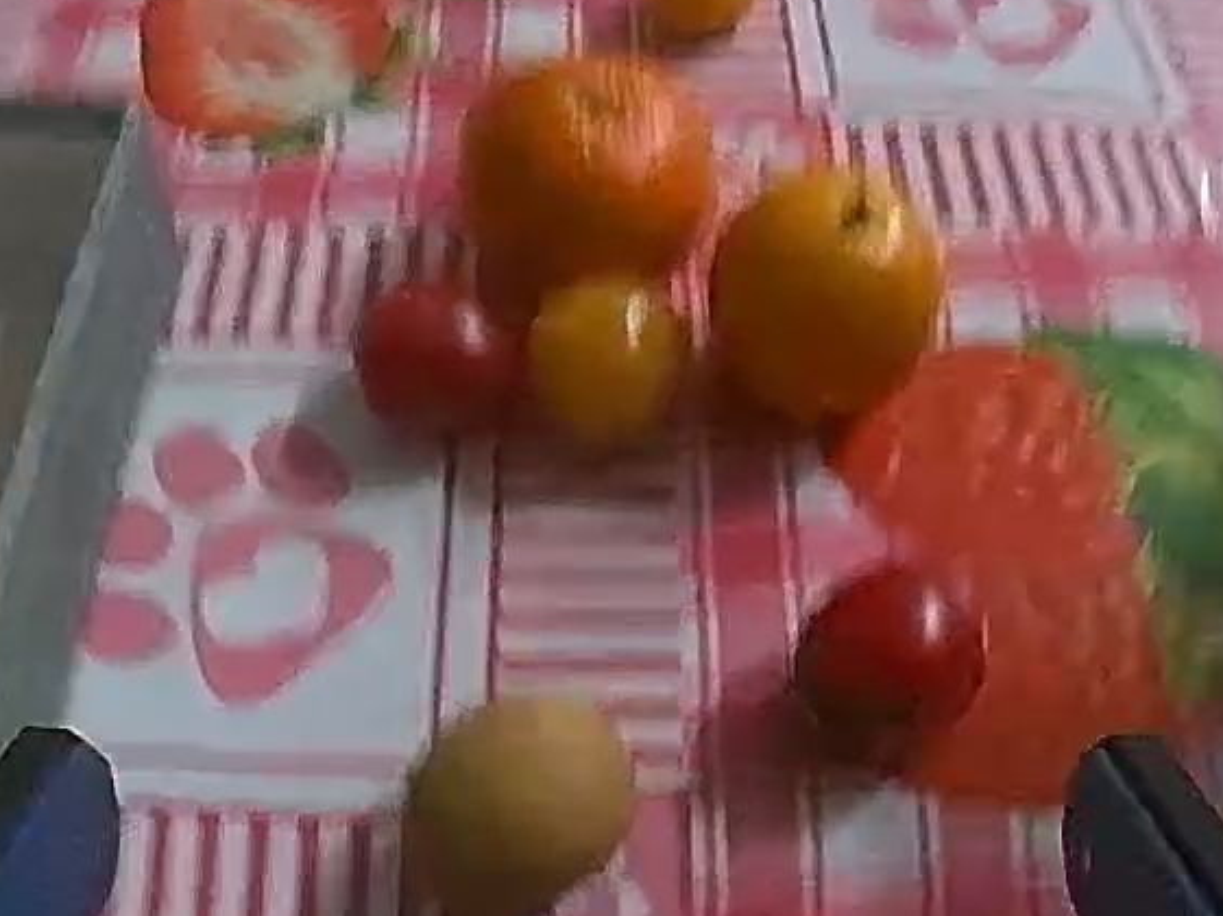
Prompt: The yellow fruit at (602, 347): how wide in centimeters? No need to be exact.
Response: approx. 2 cm

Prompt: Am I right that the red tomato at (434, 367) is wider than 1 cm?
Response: yep

